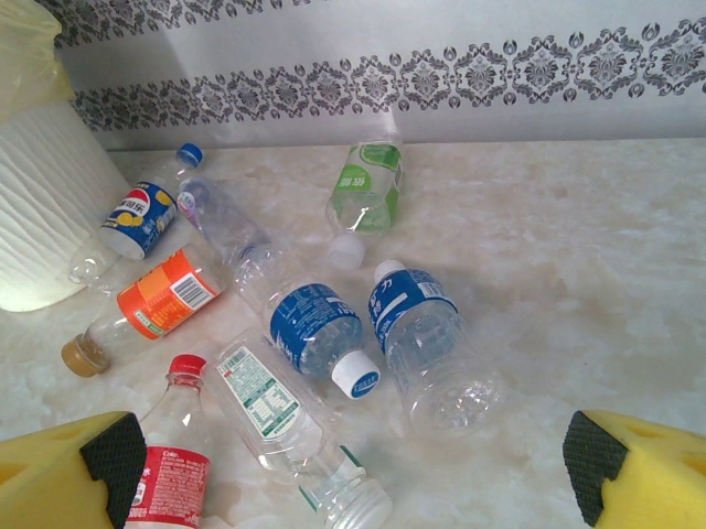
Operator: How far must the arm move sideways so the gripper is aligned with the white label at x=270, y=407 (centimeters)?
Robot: 5.5 cm left
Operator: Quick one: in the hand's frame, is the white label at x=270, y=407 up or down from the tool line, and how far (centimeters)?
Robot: 13.8 cm down
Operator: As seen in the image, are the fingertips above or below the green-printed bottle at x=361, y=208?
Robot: below
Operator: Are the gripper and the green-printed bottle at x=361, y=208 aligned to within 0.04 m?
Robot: no
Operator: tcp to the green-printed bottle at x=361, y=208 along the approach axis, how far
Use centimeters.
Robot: 32.8 cm
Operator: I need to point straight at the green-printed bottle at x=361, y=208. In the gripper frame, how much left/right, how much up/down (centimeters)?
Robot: 0.8 cm right, 5.6 cm down
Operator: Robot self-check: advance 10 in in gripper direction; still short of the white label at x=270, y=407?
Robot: no
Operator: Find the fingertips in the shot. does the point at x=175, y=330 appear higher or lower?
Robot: higher
